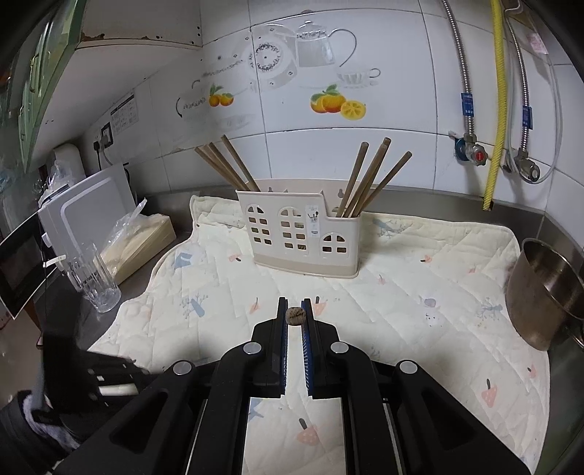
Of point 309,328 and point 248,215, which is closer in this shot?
point 309,328

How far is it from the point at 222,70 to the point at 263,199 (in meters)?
0.319

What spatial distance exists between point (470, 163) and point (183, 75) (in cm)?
64.5

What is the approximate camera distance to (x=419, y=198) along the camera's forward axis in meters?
0.354

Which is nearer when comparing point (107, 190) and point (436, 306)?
point (436, 306)

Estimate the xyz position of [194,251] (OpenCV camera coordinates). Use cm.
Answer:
(-20.9, 0.7, 45.5)

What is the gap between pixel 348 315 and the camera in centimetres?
28.9

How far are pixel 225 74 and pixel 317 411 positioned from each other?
1.893 feet

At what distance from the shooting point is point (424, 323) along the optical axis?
252 mm

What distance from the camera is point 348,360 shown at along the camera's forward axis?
0.231ft

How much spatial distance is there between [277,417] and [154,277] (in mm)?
357

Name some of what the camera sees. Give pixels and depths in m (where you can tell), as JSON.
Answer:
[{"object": "white appliance", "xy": [77, 219]}, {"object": "quilted mat", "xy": [420, 307], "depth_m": 0.277}, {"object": "steel pot", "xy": [548, 292]}, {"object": "beige house-shaped utensil holder", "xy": [300, 236], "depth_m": 0.339}, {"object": "yellow hose", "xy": [502, 109]}, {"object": "clear glass", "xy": [94, 281]}]

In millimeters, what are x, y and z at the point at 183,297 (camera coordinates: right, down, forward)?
(-187, 84, 352)

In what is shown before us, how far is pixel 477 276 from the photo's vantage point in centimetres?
29.8

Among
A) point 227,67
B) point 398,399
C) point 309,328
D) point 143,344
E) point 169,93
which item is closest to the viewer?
point 398,399

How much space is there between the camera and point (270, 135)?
40.6 centimetres

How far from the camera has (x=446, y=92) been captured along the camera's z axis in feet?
0.811

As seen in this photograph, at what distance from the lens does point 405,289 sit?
31.3 cm
